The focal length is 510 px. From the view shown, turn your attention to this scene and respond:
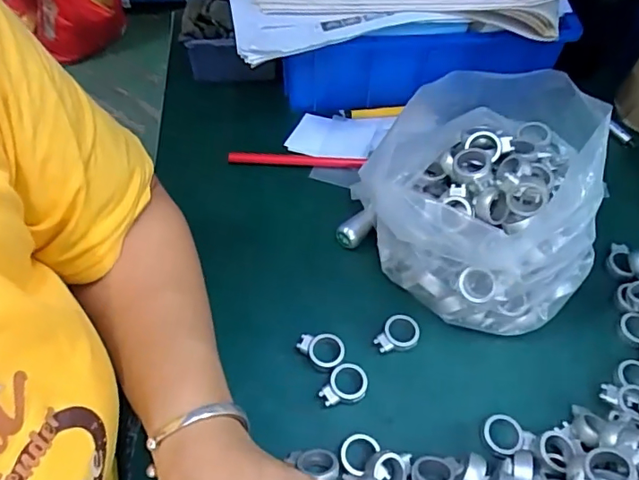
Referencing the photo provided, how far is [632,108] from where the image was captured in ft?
1.674

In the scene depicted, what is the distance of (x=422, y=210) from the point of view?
0.361 meters

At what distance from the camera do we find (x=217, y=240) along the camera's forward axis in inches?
17.57

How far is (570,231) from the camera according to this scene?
0.337m

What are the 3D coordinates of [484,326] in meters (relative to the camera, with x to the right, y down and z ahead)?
(0.122, 0.064, 0.376)

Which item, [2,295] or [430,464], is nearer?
[2,295]

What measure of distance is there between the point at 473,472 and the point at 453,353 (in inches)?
3.37

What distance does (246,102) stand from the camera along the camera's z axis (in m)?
0.543

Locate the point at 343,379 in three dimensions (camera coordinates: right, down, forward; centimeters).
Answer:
(1.6, 9.7, 35.3)

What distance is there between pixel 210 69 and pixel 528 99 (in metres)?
0.330

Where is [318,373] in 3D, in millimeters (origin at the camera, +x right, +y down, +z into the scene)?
(-1, 94, 358)

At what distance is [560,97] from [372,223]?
17.1 centimetres

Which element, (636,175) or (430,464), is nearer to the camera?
(430,464)

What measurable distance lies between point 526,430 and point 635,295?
0.145m

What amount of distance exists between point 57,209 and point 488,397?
0.292m

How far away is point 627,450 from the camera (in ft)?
0.952

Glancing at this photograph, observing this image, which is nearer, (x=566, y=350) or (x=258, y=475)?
(x=258, y=475)

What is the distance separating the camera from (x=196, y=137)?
494mm

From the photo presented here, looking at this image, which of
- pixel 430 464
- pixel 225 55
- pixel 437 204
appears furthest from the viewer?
pixel 225 55

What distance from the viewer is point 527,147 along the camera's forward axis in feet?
1.239

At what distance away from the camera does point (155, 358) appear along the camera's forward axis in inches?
10.47

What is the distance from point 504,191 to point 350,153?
0.187 meters

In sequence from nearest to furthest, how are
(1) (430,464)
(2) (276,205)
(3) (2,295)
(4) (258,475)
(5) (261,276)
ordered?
(3) (2,295), (4) (258,475), (1) (430,464), (5) (261,276), (2) (276,205)
